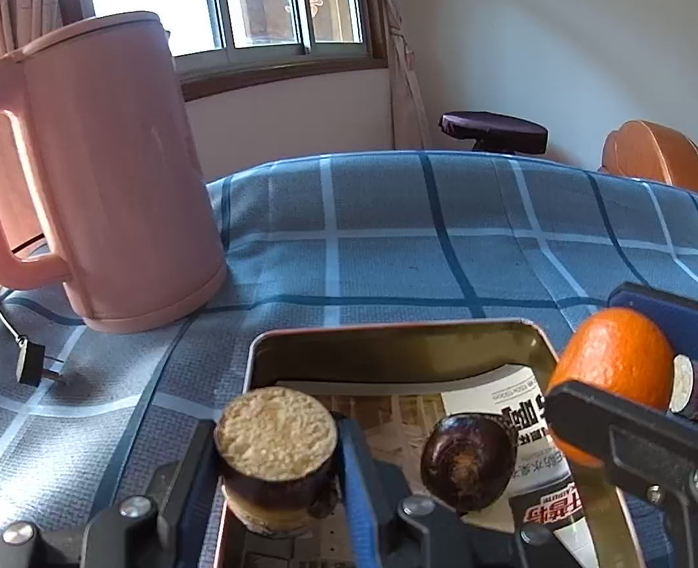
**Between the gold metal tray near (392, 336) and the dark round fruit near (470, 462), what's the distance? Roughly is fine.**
3 in

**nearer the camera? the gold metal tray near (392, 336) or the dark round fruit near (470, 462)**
The dark round fruit

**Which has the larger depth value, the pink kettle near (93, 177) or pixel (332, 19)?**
Pixel (332, 19)

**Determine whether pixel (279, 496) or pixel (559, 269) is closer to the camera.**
Pixel (279, 496)

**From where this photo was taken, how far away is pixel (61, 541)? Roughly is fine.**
2 in

